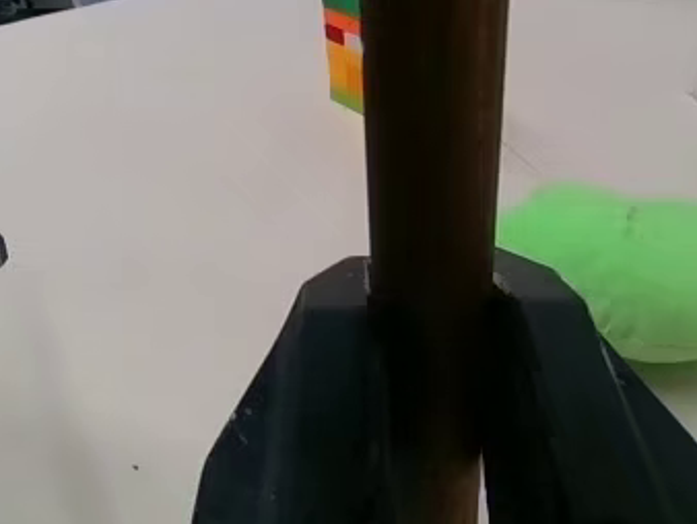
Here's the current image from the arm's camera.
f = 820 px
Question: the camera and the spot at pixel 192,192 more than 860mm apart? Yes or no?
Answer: No

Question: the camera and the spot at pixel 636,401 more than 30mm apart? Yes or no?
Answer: Yes

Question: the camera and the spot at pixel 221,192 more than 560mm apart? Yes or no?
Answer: No

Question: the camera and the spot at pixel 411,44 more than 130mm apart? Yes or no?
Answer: No

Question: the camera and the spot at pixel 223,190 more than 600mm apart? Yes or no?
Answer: No

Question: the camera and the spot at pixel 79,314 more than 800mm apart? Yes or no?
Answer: No

